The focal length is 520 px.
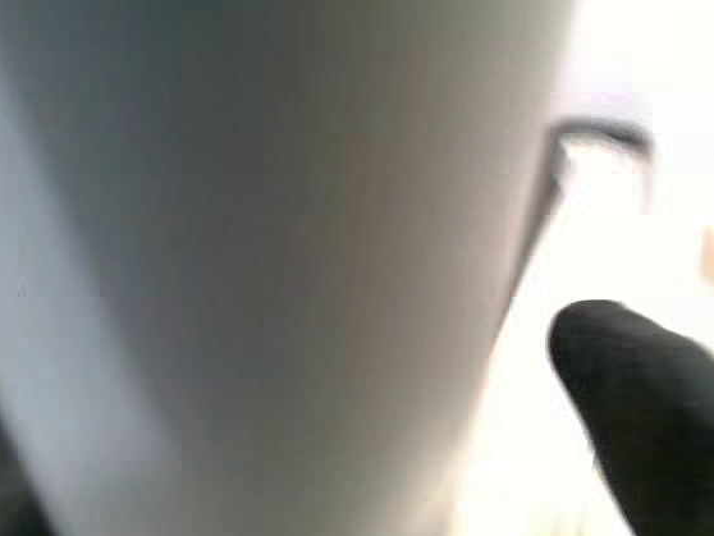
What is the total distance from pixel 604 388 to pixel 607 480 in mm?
13

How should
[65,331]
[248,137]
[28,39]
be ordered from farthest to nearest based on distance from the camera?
[65,331] > [28,39] > [248,137]

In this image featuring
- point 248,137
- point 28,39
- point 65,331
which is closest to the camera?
point 248,137

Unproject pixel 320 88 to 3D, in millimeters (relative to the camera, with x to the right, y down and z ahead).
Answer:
(-3, -14, 42)

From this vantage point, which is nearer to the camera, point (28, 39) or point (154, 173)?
point (154, 173)

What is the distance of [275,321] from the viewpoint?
49mm

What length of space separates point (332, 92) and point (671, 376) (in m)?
0.062

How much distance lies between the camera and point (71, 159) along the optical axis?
0.067m

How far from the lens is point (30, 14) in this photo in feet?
0.205

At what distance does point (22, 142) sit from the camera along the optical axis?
7.1 cm

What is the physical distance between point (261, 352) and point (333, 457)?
0.67 inches

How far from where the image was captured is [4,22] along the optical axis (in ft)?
0.212

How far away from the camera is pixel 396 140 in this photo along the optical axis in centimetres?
4.8

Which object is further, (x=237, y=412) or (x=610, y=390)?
(x=610, y=390)

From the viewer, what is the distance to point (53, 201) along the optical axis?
0.071m

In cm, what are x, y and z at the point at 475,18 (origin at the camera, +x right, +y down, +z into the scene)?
(1.4, -2.9, 6.1)

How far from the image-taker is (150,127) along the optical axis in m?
0.042

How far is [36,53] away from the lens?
0.211 feet

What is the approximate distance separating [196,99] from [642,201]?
38.5cm

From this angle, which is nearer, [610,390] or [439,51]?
[439,51]

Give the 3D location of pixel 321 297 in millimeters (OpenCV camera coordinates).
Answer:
(-3, 3, 49)

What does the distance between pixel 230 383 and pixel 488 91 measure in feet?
0.160

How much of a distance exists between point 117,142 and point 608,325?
7.7 cm
